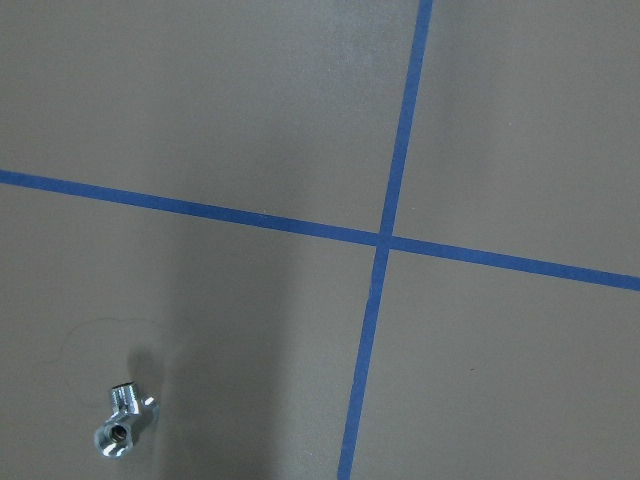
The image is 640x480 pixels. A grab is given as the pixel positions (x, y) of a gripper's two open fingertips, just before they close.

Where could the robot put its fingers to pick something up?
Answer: [[98, 419], [157, 401]]

